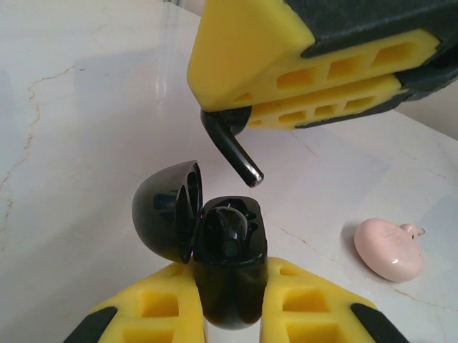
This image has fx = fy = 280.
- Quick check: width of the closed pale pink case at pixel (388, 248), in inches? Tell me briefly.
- Maybe 1.9 inches.
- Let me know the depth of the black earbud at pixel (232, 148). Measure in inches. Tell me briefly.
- The camera is 3.3 inches from the black earbud at pixel (232, 148).
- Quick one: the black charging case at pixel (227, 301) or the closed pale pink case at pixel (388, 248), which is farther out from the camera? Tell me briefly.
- The closed pale pink case is the farther one.
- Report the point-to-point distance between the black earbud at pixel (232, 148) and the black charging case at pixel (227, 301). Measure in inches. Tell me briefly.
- Approximately 1.7 inches.
